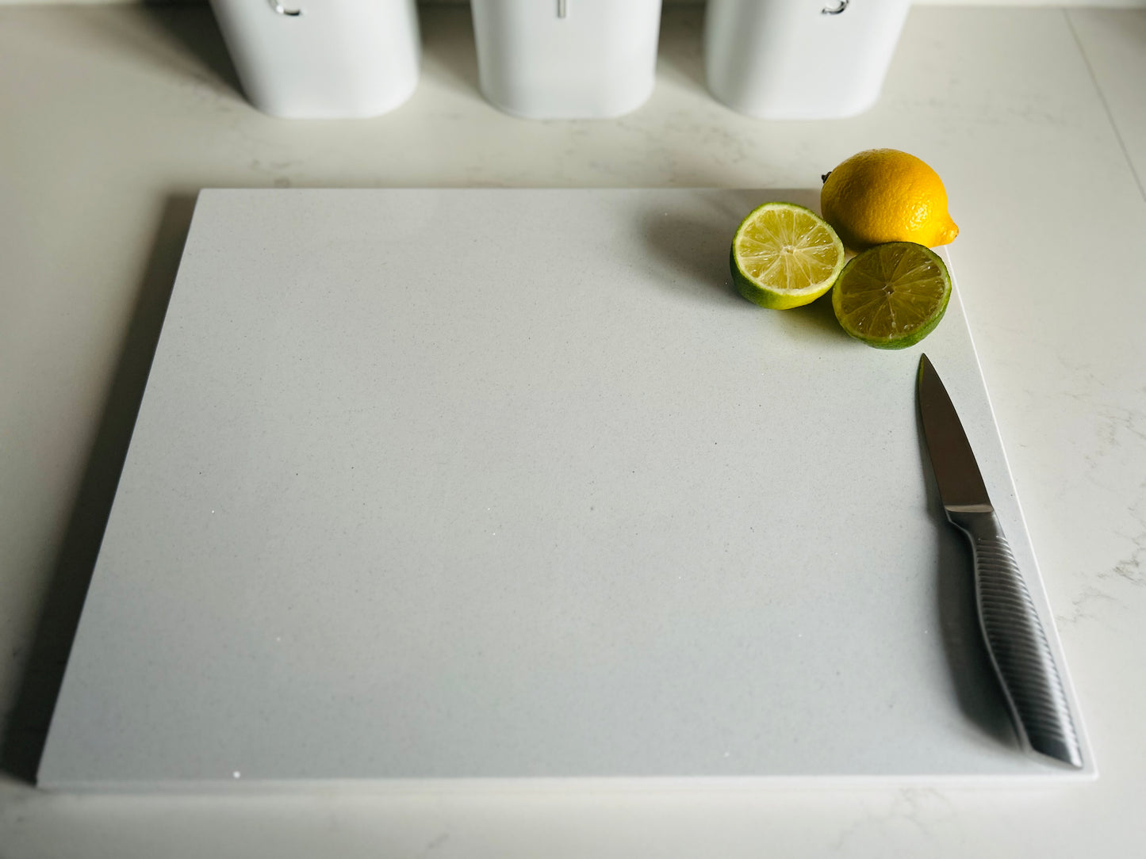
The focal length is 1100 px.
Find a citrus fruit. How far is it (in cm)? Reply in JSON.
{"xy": [886, 200], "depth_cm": 52.8}
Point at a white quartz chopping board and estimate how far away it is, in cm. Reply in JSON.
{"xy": [528, 511], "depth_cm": 50.6}
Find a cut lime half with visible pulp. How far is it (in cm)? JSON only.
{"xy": [891, 295], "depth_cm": 52.1}
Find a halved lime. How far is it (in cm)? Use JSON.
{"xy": [785, 256], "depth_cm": 53.5}
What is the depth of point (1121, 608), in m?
0.50
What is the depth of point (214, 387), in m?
0.54
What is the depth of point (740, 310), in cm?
56.0
